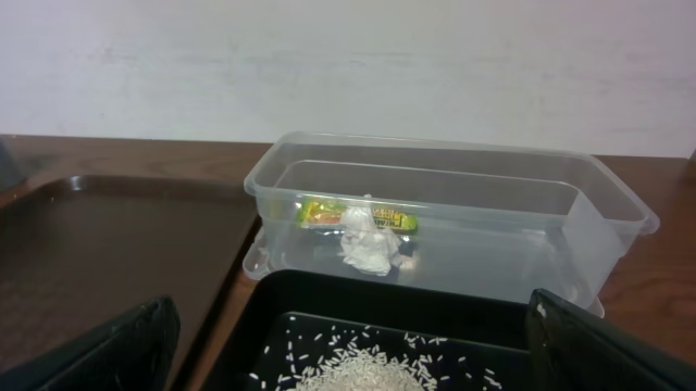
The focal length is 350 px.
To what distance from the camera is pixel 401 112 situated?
571 millimetres

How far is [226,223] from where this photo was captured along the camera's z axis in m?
0.408

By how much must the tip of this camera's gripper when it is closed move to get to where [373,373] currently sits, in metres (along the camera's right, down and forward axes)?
(0.021, 0.093, 0.155)

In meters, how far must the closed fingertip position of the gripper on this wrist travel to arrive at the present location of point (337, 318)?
0.208

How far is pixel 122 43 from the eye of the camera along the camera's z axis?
54.6 centimetres

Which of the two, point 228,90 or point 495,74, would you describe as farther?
point 228,90

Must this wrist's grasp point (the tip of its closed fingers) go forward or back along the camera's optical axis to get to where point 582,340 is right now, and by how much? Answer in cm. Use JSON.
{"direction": "back", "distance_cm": 2.2}

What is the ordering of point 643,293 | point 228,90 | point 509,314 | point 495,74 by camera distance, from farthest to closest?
point 228,90 > point 495,74 > point 643,293 > point 509,314

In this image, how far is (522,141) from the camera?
58.2cm

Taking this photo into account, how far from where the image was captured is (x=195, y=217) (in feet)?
1.369

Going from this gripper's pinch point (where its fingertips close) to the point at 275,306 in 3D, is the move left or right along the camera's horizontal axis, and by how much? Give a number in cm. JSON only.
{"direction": "left", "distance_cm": 5.6}

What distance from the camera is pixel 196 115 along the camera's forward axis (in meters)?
0.599

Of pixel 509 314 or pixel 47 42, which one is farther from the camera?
pixel 47 42

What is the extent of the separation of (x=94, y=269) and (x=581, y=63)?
672 mm

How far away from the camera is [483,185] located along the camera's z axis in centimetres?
37.8

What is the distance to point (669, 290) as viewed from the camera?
0.327 metres

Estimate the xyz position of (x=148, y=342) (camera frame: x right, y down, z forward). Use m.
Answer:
(-0.046, 0.035, 0.082)

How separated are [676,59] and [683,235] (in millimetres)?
277

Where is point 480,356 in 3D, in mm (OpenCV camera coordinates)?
(101, 121, 261)

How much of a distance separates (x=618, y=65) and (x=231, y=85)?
589mm

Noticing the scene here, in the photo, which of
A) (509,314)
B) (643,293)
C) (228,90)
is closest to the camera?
(509,314)

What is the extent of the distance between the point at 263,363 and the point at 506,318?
0.181 m

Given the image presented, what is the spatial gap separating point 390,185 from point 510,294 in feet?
0.525

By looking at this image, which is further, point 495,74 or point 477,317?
point 495,74

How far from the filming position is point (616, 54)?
50.6 cm

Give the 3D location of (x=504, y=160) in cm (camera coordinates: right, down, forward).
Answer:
(16.3, -3.5, 36.0)

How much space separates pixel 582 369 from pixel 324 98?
536 mm
